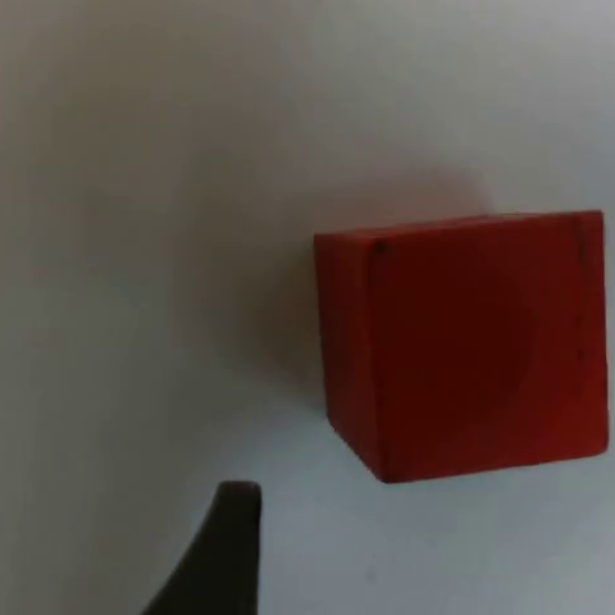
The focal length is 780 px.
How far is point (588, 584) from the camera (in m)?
0.221
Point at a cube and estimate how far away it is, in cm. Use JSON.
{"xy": [464, 346], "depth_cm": 15.7}
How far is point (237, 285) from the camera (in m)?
0.201
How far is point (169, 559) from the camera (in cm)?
20.7
